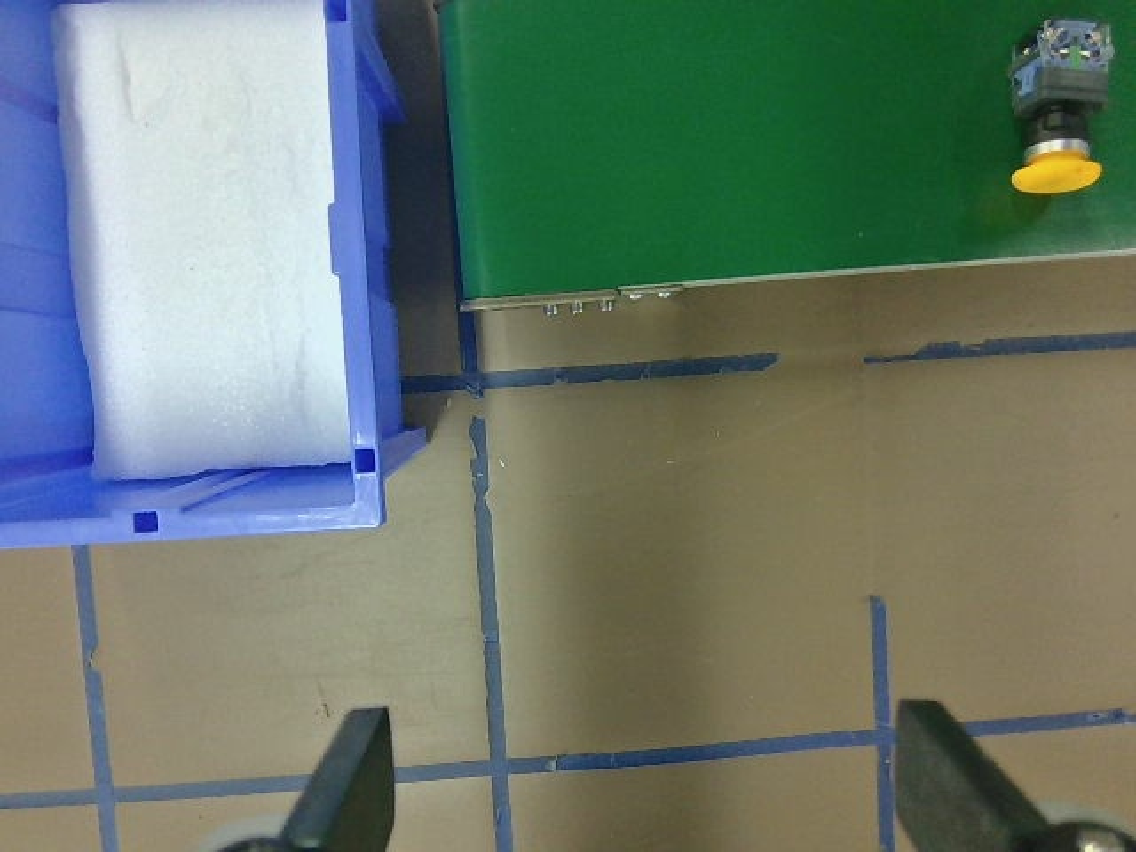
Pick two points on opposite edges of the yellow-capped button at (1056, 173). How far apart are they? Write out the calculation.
Physical size ≈ 4.3 cm
Endpoints: (1014, 173), (1101, 173)
Size in the image = 1101 - 1014 = 87 px
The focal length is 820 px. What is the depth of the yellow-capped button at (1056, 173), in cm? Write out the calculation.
Distance = focal length * physical size / size in the image = 820 * 4.3 / 87 = 40.5 cm
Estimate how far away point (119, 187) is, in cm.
44.3
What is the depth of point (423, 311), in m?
0.485
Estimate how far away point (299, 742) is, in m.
0.499
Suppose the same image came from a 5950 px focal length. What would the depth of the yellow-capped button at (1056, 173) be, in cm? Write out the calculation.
Distance = focal length * physical size / size in the image = 5950 * 4.3 / 87 = 294.1 cm
